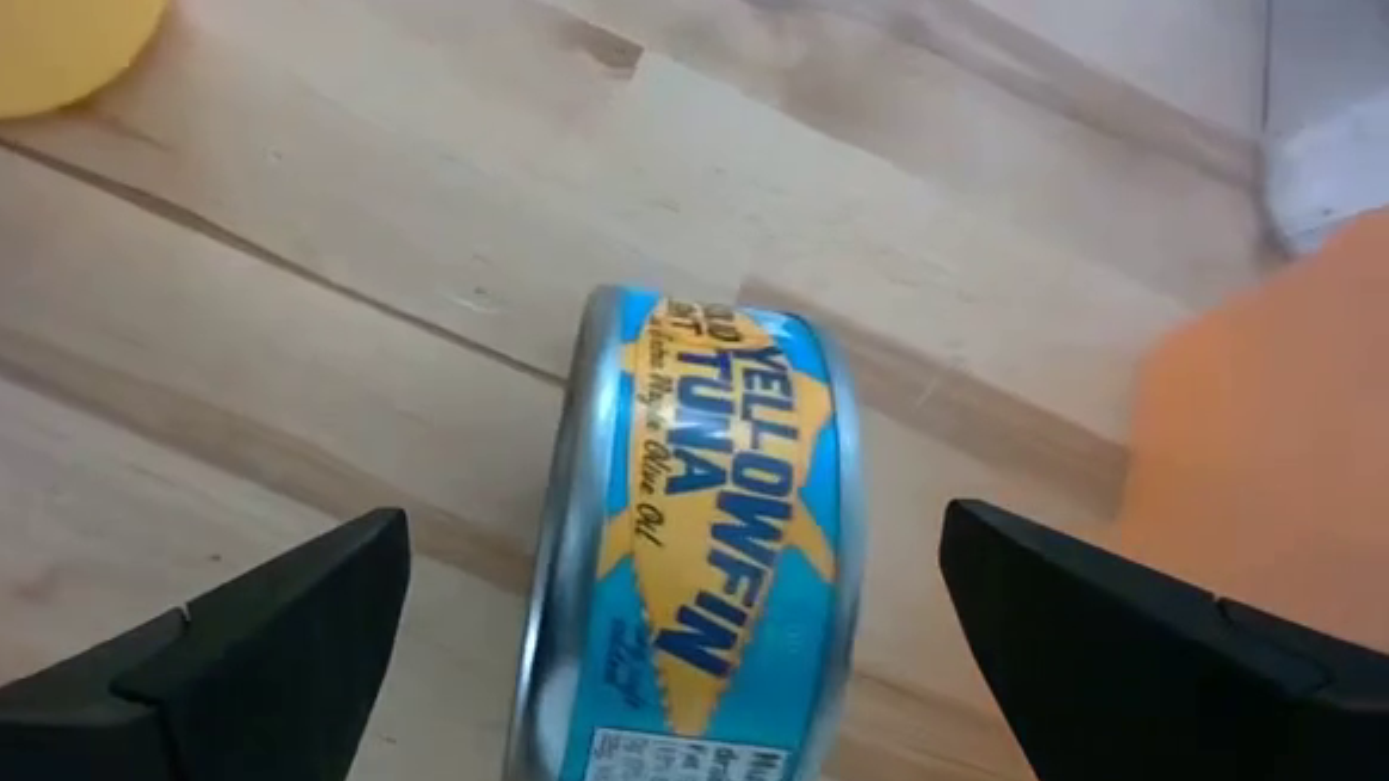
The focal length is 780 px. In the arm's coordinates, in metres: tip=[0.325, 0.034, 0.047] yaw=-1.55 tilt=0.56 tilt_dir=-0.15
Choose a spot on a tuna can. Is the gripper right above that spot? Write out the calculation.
Tuna can: at (683, 564)
Going straight down, the gripper lands at: (696, 545)
Offset right in the image ≈ -0.006 m
Offset up in the image ≈ -0.003 m
Image right, in the arm's axes = (cos(yaw), sin(yaw)) = (cos(-1.55), sin(-1.55)) = (0.021, -1.000)
Image up, in the arm's axes = (-sin(yaw), cos(yaw)) = (1.000, 0.021)
Move = offset right × image right + offset up × image up = -0.006 × (0.021, -1.000) + (-0.003) × (1.000, 0.021) = (-0.003, 0.006) m
Target = tip + move = (0.325, 0.034) + (-0.003, 0.006) = (0.322, 0.040) m
Length of the move = √((-0.003)² + 0.006²) = 0.007 m
Lined up (within 0.02 m)? 0.007 < 0.02, so yes
